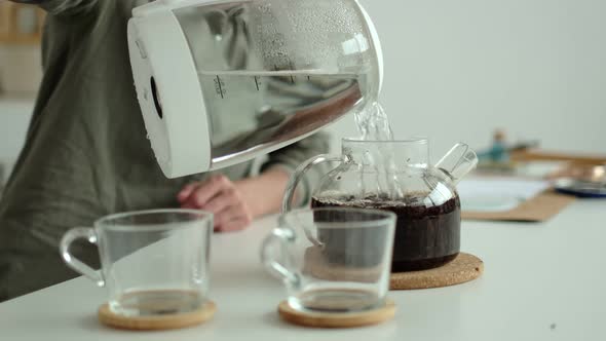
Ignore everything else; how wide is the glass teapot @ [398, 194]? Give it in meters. About 0.127 meters
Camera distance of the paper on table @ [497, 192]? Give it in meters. About 1.821 meters
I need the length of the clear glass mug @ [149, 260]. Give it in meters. About 0.124 meters
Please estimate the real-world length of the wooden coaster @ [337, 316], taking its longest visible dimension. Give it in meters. About 0.095 meters
